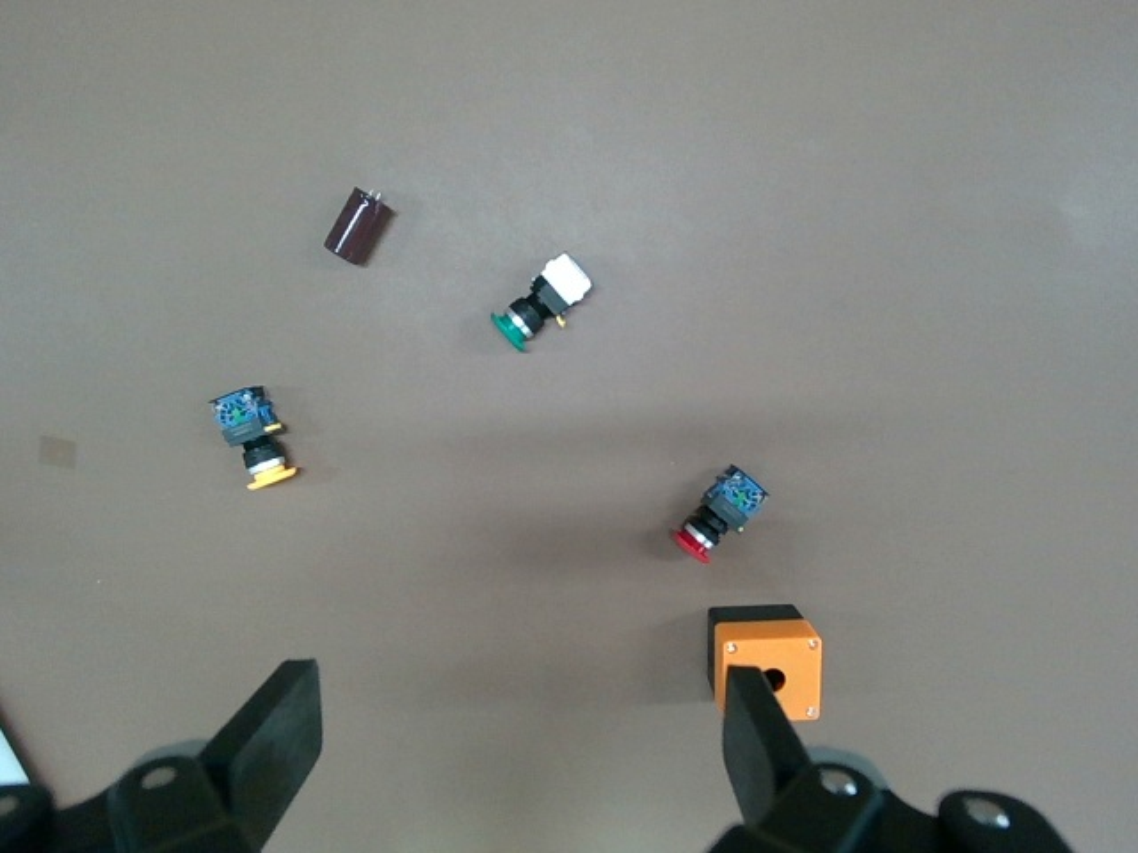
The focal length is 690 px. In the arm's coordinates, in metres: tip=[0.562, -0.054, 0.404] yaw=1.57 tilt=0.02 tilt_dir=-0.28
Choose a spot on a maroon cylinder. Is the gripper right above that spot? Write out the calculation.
Maroon cylinder: pixel (358, 230)
Going straight down, the gripper lands at: (558, 433)
Error right in the image ≈ -0.147 m
Error up in the image ≈ 0.160 m
Image right, in the arm's axes = (cos(yaw), sin(yaw)) = (cos(1.57), sin(1.57)) = (0.001, 1.000)
Image up, in the arm's axes = (-sin(yaw), cos(yaw)) = (-1.000, 0.001)
Move = error right · image right + error up · image up = -0.147 · (0.001, 1.000) + 0.160 · (-1.000, 0.001) = (-0.160, -0.147) m
Target = tip + move = (0.562, -0.054) + (-0.160, -0.147) = (0.402, -0.201) m
Distance to move = √((-0.160)² + (-0.147)²) = 0.217 m
Lined up (within 0.02 m)? 0.217 ≥ 0.02, so no
